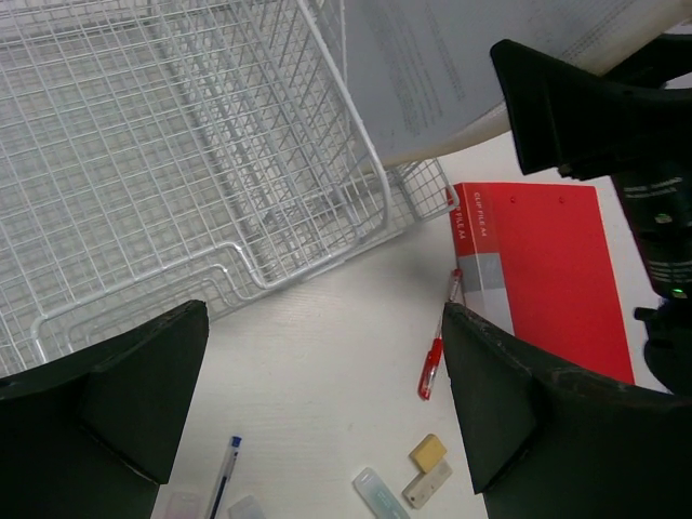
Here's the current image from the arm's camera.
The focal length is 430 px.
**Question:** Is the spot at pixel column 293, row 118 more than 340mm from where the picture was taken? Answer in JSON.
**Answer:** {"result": true}

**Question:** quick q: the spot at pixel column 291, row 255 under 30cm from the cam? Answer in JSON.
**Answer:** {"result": false}

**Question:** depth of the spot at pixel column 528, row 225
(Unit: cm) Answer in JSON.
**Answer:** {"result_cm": 52.4}

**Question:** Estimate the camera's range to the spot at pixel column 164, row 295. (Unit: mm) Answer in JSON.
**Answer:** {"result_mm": 381}

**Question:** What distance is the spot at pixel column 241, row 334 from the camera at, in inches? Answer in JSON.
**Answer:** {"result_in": 15.7}

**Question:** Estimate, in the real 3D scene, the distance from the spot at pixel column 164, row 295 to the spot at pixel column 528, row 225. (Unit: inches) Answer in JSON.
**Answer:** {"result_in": 16.7}

